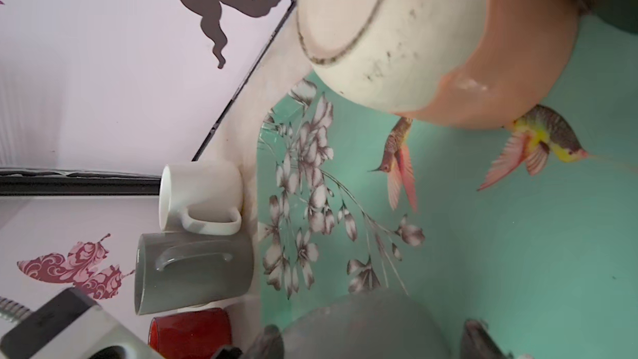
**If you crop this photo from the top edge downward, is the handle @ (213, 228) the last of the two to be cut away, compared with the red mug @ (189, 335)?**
no

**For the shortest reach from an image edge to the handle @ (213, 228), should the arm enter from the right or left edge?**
left

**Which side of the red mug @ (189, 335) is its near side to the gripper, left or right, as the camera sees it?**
right

